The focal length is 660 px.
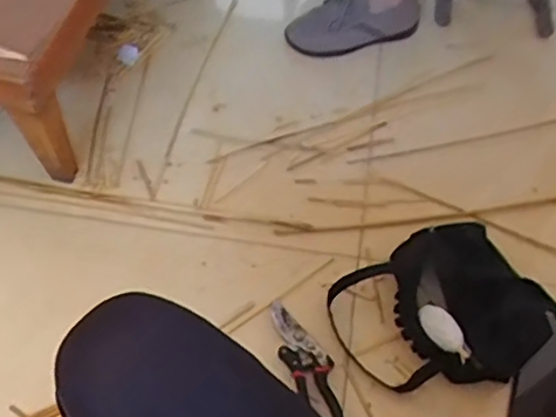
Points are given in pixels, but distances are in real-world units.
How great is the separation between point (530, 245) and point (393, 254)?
24.9 centimetres

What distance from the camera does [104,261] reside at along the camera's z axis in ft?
3.020

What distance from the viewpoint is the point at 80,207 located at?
3.131 feet

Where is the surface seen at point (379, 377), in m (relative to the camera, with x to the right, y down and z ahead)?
(0.131, 0.218, 0.844)

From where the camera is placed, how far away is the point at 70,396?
414 millimetres

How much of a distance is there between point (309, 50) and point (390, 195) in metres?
0.297

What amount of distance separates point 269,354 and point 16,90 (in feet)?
1.432

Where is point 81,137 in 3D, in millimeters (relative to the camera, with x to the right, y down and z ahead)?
(-298, -107, 1019)

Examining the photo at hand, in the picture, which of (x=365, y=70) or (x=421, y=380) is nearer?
(x=421, y=380)

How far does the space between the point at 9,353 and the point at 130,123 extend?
15.02 inches

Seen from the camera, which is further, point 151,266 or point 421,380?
point 151,266

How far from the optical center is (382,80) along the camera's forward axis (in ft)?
3.574

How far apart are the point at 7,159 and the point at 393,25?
637mm

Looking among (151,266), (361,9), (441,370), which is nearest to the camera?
(441,370)

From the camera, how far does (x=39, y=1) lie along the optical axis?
2.768ft

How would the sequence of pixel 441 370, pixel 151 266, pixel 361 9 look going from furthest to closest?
pixel 361 9 → pixel 151 266 → pixel 441 370

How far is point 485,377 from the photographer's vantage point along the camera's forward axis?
32.32 inches

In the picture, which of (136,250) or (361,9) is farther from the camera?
(361,9)

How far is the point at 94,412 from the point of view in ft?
1.350

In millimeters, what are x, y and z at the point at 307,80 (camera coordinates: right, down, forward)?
(49, -213, 1098)

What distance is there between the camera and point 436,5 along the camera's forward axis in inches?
45.04

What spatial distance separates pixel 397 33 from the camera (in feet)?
3.548

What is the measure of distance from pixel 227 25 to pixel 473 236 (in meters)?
0.536
